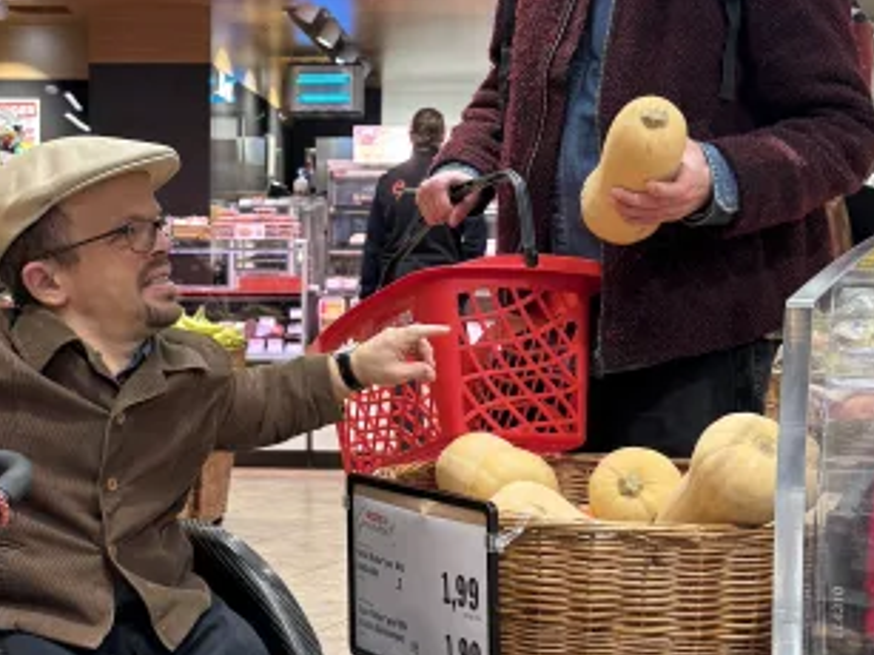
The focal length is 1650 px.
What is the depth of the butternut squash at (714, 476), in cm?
179.7
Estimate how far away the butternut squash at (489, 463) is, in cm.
191.5
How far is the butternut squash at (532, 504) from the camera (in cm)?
183.9
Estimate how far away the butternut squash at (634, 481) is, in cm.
193.1
